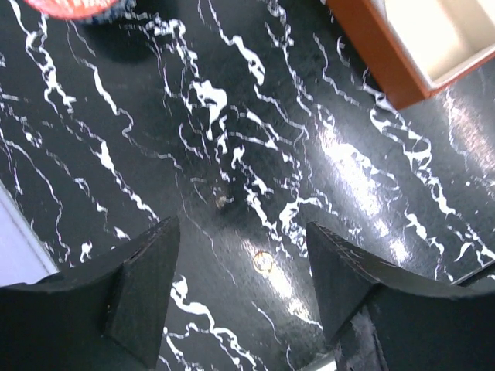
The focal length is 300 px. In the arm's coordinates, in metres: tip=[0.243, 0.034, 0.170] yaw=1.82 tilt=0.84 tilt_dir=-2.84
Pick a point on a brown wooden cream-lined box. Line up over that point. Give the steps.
Brown wooden cream-lined box: pixel (410, 53)
Spot straight below the gripper: (254, 203)
Offset right in the picture ≈ 0.120 m
Offset up in the picture ≈ 0.123 m
Picture right, in the arm's axes = (cos(yaw), sin(yaw)) = (cos(1.82), sin(1.82)) = (-0.247, 0.969)
Picture up, in the arm's axes = (-sin(yaw), cos(yaw)) = (-0.969, -0.247)
Move = offset right * picture right + offset up * picture up = 0.120 * (-0.247, 0.969) + 0.123 * (-0.969, -0.247) = (-0.149, 0.086) m
Goal = tip + move = (0.243, 0.034) + (-0.149, 0.086) = (0.094, 0.120) m
Distance to move = sqrt((-0.149)^2 + 0.086^2) = 0.172 m
Already lined up (within 0.02 m)? 0.172 >= 0.02, so no
